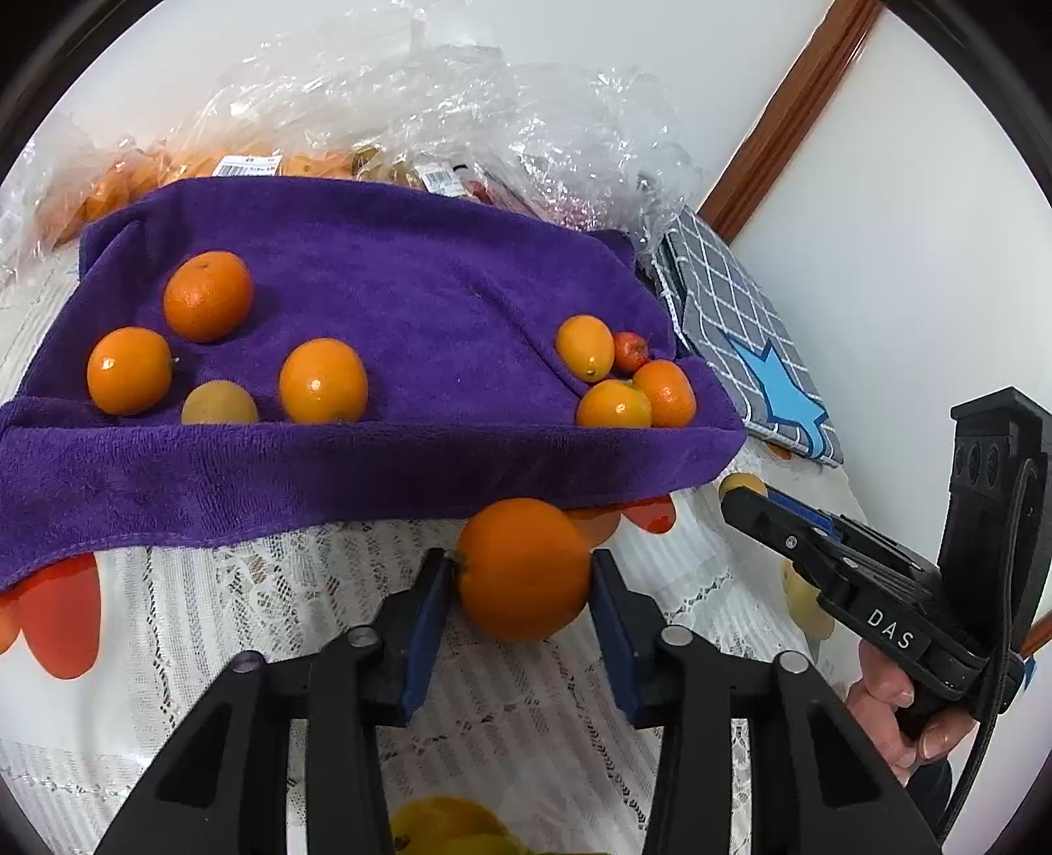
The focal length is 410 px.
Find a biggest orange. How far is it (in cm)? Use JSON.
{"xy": [524, 559], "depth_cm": 10.5}
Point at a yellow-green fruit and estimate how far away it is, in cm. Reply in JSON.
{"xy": [217, 402], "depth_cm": 9.7}
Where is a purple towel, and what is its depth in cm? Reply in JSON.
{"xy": [451, 298], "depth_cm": 21.3}
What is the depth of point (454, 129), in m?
0.258
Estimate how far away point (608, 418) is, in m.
0.170
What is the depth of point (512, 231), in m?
0.263
